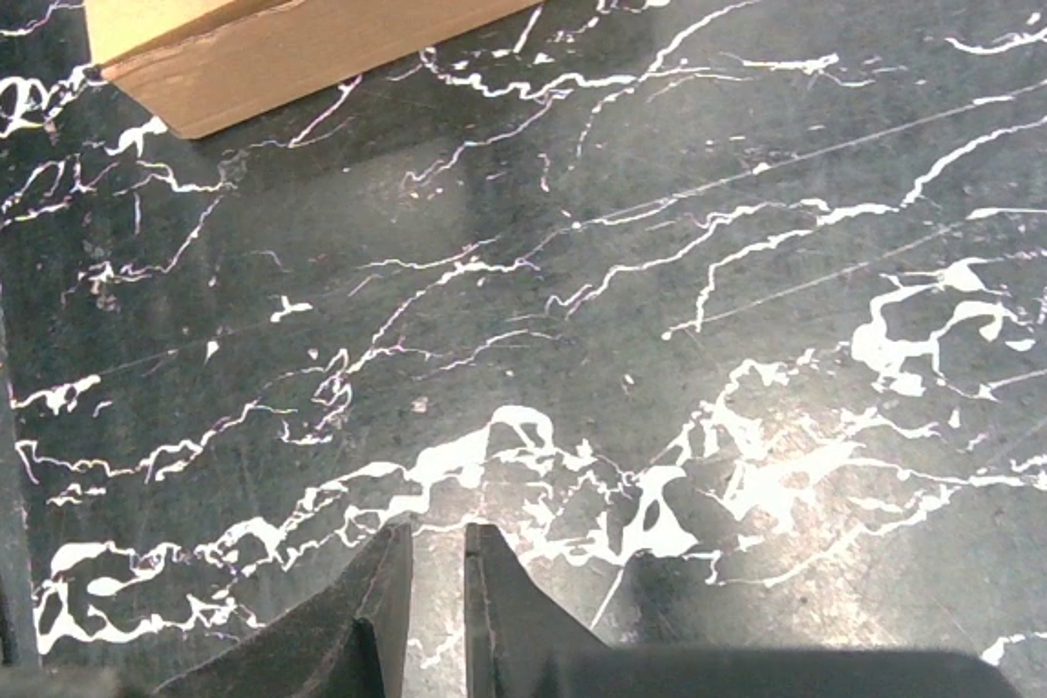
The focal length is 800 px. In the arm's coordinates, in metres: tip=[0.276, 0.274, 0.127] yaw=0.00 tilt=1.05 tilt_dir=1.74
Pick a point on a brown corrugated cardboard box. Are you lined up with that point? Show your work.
Brown corrugated cardboard box: at (212, 59)
Spot straight below the gripper: (542, 552)
Gap right in the picture ≈ -0.100 m
Gap up in the picture ≈ 0.165 m
Picture right, in the arm's axes = (cos(yaw), sin(yaw)) = (cos(0.00), sin(0.00)) = (1.000, 0.000)
Picture up, in the arm's axes = (-sin(yaw), cos(yaw)) = (0.000, 1.000)
Move = gap right × picture right + gap up × picture up = -0.100 × (1.000, 0.000) + 0.165 × (0.000, 1.000) = (-0.100, 0.165) m
Goal = tip + move = (0.276, 0.274) + (-0.100, 0.165) = (0.176, 0.439) m
Distance to move = √((-0.100)² + 0.165²) = 0.193 m
Lined up (within 0.02 m)? 0.193 ≥ 0.02, so no
